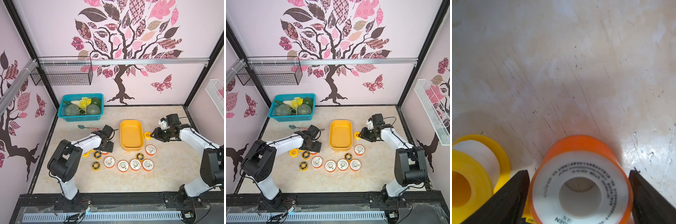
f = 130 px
Operator: Determine whether the orange spool at (581, 147) is positioned at a distance of less than 10 cm from the camera. Format: JSON
Robot: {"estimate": true}
Operator: How far away does point (478, 64) sit from the point where this was shot, in centimeters? Format: JSON
Robot: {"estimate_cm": 10.0}
Operator: Between the orange spool at (581, 147) and point (478, 64), how far is it, in centimeters? Format: JSON
Robot: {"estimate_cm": 9.5}
Operator: Where along the depth axis is point (588, 54), counting from the camera, in centimeters? Format: JSON
Robot: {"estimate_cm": 9.0}
Operator: Can you tell me whether point (664, 117) or point (643, 187) is closer to the camera? Format: JSON
Robot: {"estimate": "point (643, 187)"}
Operator: how far apart point (588, 54) and point (643, 187)
Report lengths in centimeters. Format: JSON
Robot: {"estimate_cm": 8.9}
